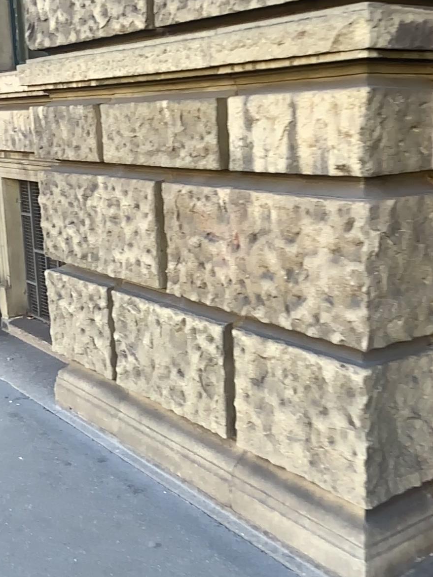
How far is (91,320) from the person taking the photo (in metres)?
3.74

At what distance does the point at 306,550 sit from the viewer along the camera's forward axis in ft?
8.69

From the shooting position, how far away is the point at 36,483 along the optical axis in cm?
335

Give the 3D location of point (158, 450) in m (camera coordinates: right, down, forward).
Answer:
(-0.25, 0.69, 3.36)

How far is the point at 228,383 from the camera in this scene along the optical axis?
2.88 metres

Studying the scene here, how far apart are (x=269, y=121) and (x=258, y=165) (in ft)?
0.50

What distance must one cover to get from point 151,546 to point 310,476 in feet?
2.20

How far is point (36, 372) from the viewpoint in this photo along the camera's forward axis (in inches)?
191

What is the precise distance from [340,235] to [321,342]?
37 cm

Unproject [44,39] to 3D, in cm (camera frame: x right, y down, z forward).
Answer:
(-79, -114, 357)

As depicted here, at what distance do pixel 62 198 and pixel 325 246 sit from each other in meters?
1.75

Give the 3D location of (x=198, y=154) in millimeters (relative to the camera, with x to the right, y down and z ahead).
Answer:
(-62, -484, 2809)

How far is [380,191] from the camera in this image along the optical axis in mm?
2366

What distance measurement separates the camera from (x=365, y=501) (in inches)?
97.1

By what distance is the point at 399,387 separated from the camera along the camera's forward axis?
8.19 ft

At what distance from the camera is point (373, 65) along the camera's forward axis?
227 cm
